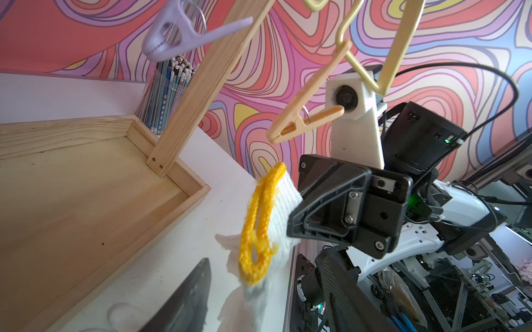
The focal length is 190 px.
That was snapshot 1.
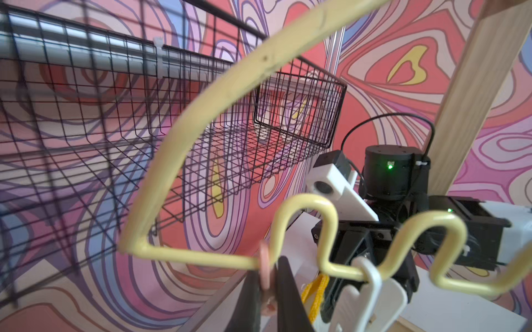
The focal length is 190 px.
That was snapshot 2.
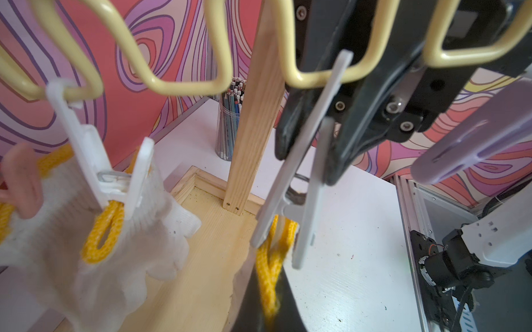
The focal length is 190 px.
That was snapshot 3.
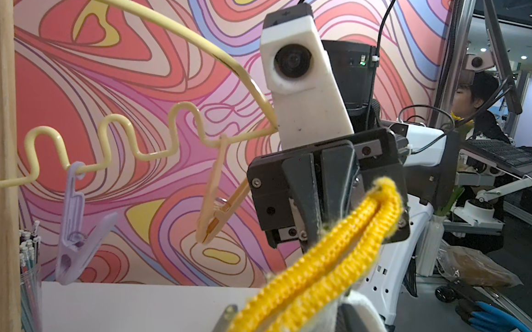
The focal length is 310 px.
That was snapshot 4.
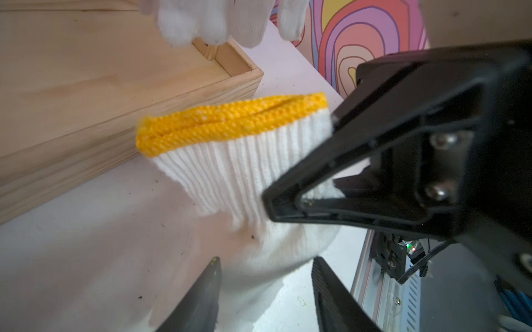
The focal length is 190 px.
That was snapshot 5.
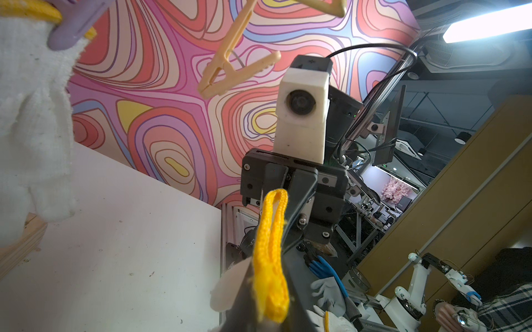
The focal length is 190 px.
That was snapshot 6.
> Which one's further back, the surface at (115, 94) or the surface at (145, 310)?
The surface at (115, 94).
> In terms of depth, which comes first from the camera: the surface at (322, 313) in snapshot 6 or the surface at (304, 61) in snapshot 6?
The surface at (304, 61) in snapshot 6.
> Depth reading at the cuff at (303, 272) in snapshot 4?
~8.9 cm.
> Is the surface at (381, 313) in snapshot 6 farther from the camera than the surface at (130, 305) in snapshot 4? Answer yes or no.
Yes.
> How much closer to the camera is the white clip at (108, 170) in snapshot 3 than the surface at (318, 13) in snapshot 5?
43.9 cm.
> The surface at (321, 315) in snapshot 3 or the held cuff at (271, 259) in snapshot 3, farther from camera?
The surface at (321, 315) in snapshot 3.
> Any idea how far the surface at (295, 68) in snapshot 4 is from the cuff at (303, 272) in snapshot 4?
~11.5 cm.
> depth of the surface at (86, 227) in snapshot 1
~26.8 cm.
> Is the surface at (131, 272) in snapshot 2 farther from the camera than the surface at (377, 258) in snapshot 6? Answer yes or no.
No.
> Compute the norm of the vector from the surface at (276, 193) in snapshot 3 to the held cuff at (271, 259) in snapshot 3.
~2.8 cm.
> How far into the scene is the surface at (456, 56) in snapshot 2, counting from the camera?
~46.6 cm.
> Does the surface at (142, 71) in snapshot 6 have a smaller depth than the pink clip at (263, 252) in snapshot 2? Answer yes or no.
No.
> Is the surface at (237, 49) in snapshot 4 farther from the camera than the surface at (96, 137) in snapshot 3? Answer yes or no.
Yes.
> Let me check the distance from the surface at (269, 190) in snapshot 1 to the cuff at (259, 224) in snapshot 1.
~2.0 cm.
